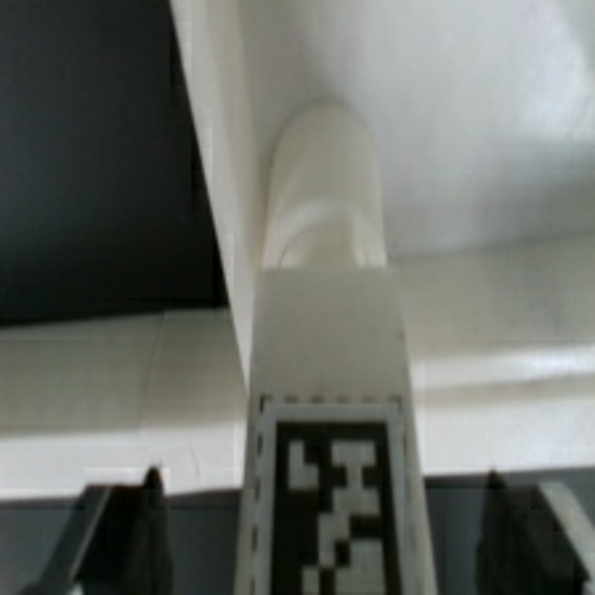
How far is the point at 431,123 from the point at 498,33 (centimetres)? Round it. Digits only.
2
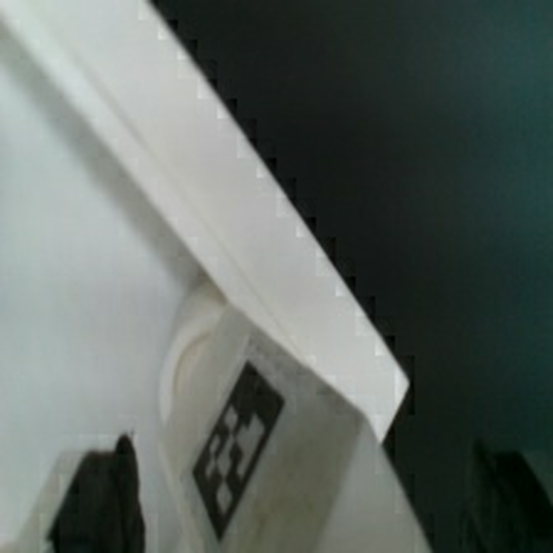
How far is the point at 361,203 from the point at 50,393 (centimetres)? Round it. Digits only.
13
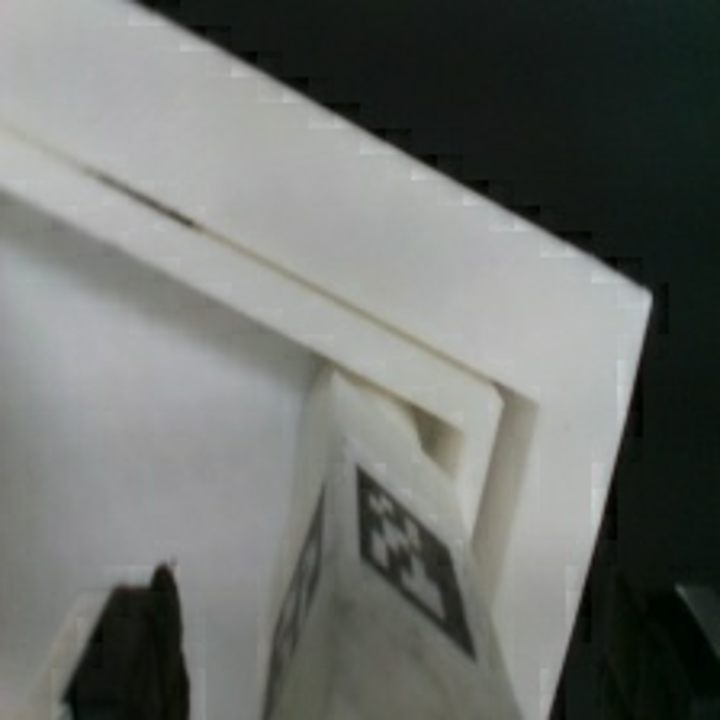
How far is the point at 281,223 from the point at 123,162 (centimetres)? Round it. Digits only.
3
